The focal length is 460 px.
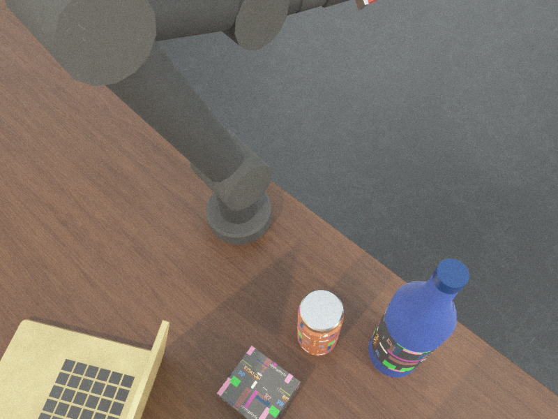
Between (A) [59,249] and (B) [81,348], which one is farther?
(A) [59,249]

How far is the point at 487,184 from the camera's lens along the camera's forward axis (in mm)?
1765

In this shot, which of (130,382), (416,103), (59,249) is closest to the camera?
(130,382)

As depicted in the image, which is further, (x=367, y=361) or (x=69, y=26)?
(x=367, y=361)

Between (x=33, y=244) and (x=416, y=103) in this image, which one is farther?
(x=416, y=103)

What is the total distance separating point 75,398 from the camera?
662mm

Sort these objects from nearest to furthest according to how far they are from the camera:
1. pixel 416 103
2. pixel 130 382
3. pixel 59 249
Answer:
pixel 130 382 < pixel 59 249 < pixel 416 103

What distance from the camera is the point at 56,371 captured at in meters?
0.683

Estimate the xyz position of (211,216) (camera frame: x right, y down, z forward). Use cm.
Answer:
(-11.4, 1.2, 78.4)

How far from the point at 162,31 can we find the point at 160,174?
18.39 inches

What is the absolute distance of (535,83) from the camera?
2.024 metres

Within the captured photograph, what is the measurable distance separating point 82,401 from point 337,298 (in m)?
0.394

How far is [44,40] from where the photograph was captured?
0.350 m

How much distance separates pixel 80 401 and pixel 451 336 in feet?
1.820

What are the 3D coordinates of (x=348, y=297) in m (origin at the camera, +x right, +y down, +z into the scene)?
(0.111, 0.142, 0.742)

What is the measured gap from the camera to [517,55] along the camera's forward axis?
2115 mm

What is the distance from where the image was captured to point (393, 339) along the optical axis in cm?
55.8

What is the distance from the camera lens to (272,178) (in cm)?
180.3

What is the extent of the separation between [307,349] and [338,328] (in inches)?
3.61

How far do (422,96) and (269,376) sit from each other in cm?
166.2

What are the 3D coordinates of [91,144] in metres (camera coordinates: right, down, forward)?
(-0.371, -0.129, 0.916)

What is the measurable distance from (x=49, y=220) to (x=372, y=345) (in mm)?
597

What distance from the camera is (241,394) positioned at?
0.638m
